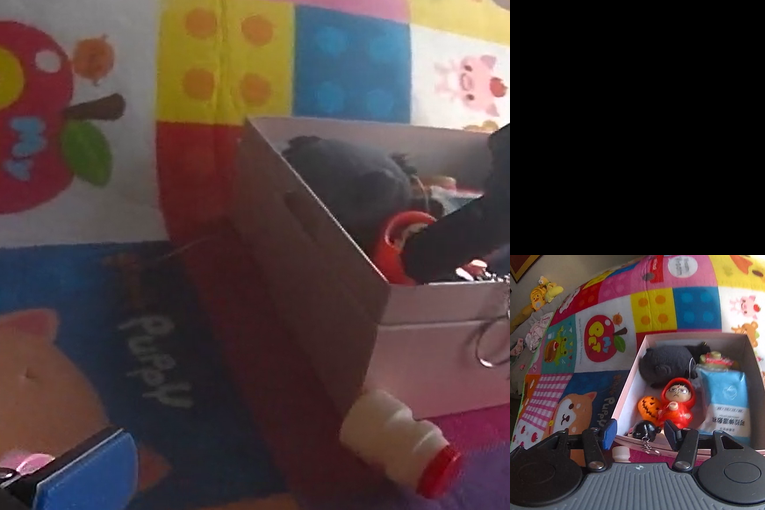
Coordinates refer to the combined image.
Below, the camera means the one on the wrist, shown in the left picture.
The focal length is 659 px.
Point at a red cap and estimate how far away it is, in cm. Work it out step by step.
Pixel: (440, 471)
Edges: (423, 497), (457, 449)
Apparent span = √((457 - 423)² + (497 - 449)²) = 59 px
True span ≈ 2.1 cm
Depth = focal length · true span / apparent span = 659 · 2.1 / 59 = 23.5 cm
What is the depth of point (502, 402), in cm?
29.5
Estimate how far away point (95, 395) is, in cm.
25.0
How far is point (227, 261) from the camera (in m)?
0.36
